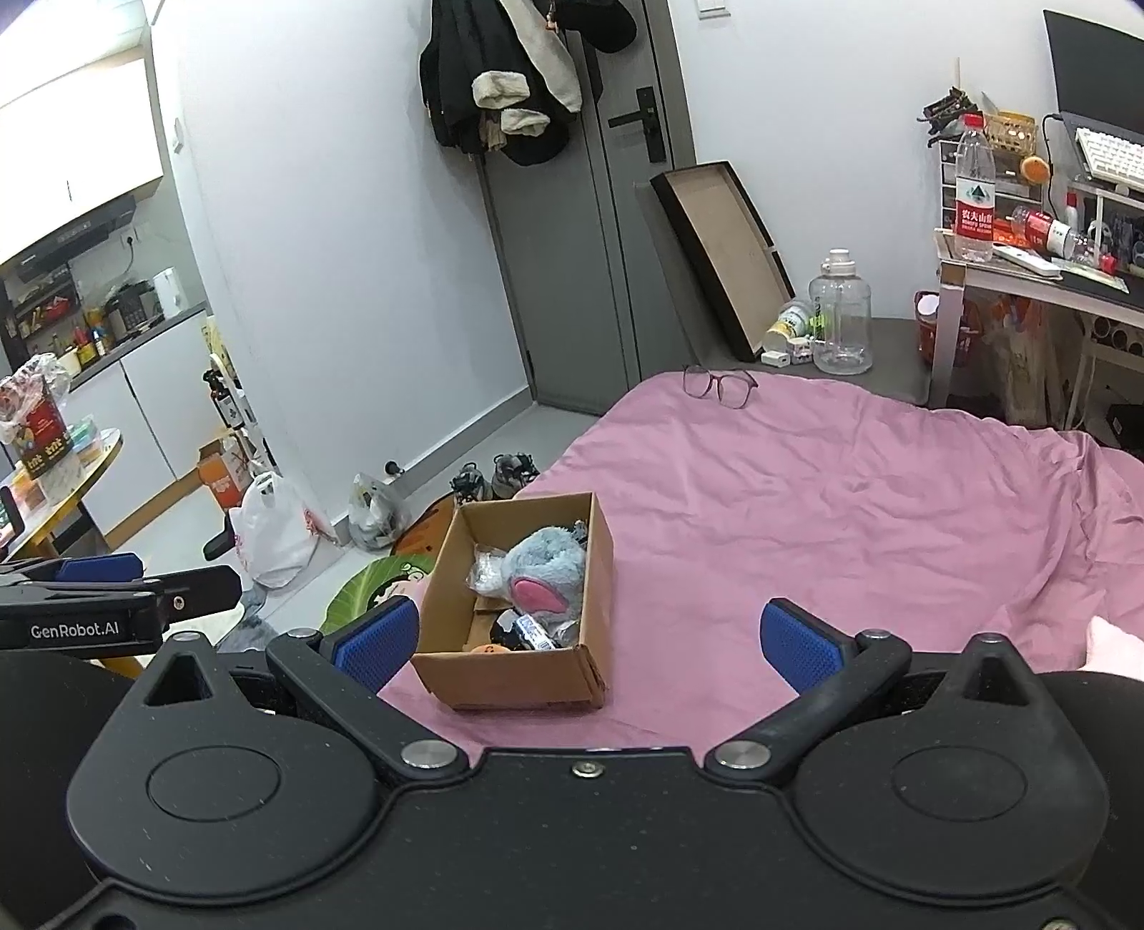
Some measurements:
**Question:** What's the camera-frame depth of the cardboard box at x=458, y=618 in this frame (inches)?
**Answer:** About 20.5in.

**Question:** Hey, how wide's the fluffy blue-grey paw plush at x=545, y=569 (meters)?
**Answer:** About 0.076m.

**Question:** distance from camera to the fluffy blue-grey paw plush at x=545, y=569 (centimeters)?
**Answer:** About 46.8cm.

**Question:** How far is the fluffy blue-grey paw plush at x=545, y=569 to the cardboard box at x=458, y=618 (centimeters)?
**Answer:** About 12.4cm.

